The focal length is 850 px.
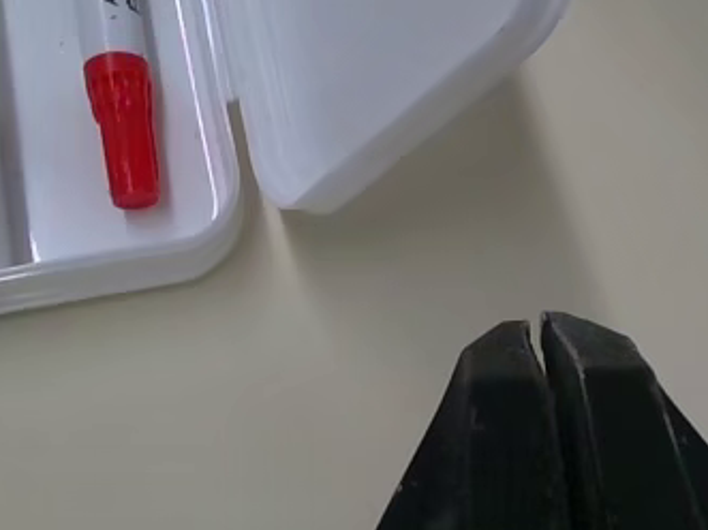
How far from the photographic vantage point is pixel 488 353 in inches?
3.32

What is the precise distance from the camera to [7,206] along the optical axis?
18.5cm

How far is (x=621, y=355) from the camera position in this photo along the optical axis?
0.260 ft

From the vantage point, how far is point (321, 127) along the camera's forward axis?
17.0 cm

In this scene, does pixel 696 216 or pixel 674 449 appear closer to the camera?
pixel 674 449

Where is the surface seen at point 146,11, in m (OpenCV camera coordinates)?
(-0.047, -0.058, 0.198)

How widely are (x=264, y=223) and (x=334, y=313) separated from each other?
0.026m

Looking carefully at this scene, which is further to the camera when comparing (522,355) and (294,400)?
(294,400)

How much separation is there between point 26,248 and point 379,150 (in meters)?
0.079

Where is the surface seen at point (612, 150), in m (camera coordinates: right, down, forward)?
(0.067, -0.030, 0.213)

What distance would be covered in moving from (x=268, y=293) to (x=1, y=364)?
5.4cm

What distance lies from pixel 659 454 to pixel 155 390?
0.130 m

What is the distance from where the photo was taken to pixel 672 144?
8.51 inches

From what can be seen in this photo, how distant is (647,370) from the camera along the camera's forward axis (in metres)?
0.077

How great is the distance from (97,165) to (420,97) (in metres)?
0.083

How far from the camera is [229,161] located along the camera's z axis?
19.1cm

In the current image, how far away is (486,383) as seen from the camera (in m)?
0.079

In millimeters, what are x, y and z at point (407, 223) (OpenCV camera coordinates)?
(13, -10, 199)

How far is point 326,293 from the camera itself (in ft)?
0.626

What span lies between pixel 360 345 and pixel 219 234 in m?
0.039
